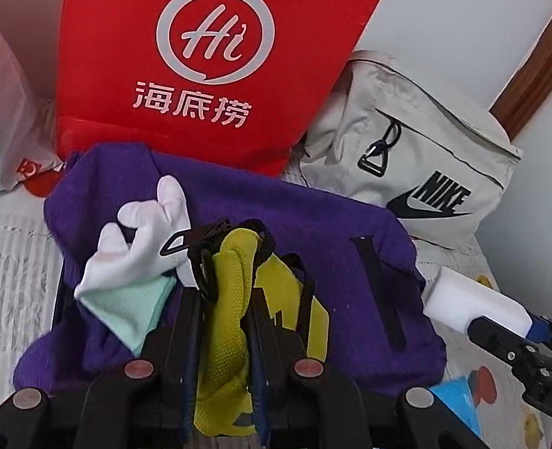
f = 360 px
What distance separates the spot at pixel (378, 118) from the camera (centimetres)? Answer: 37.2 centimeters
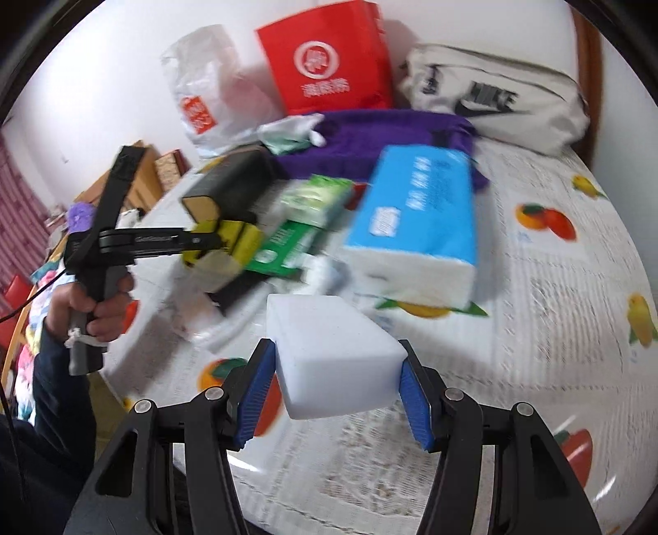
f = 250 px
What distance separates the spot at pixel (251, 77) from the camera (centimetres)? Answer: 49.2 centimeters
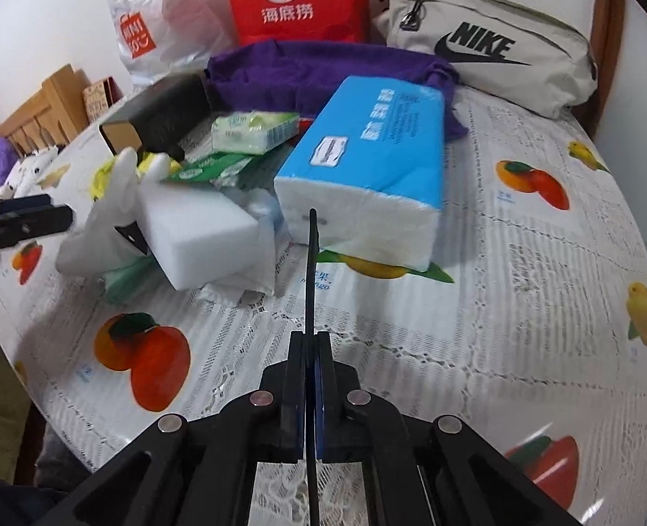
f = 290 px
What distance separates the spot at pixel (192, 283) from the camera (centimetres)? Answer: 14.6 centimeters
